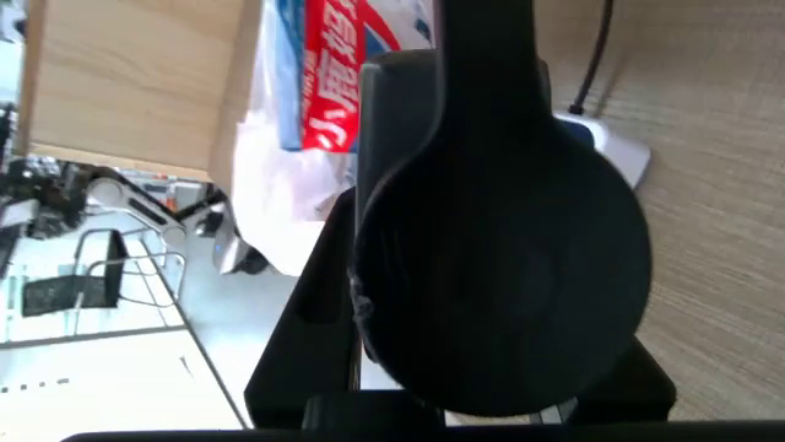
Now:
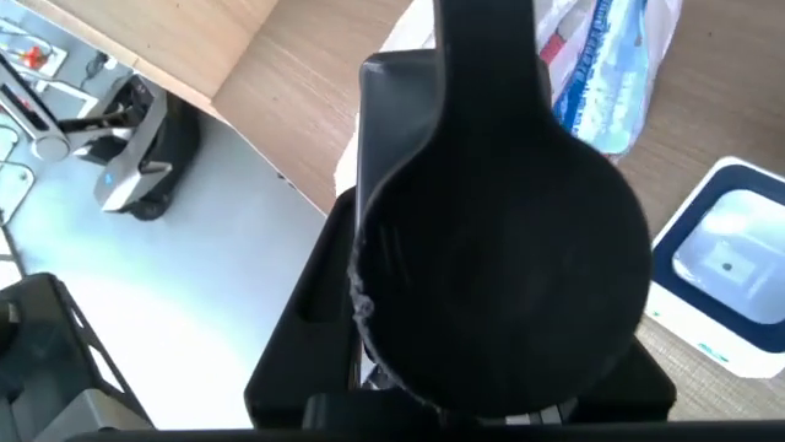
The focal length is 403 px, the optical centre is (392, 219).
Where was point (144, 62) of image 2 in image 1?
[143, 163]
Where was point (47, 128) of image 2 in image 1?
[166, 222]
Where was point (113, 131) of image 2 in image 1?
[212, 209]
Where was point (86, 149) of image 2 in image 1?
[200, 228]
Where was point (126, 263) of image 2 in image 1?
[253, 313]
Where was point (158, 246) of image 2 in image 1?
[271, 293]
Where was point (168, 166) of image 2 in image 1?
hidden
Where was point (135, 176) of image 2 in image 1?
[234, 239]
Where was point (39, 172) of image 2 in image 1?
[187, 254]
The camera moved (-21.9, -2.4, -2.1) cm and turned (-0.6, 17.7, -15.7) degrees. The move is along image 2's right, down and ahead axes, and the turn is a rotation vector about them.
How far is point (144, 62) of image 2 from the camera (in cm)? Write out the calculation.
Match in image 1: (143, 163)
Lens distortion: small
With the camera's turn undone = (143, 163) rotated by (0.6, -17.7, 15.7) degrees = (-41, 36)
Disparity in x = -41 - 144 = -185 px
Pixels from centre = -41 - 392 = -433 px
Depth = (focal length · move right - pixels from centre · move ahead) / disparity = (403 · (-21.9) - (-433) · (-2.1)) / (-185) = (-8825.7 - 909.3) / (-185) = -9735 / (-185) = 52.6 cm
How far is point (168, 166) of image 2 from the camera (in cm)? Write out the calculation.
Match in image 1: hidden, so can't triangulate
Depth ≈ 155.4 cm
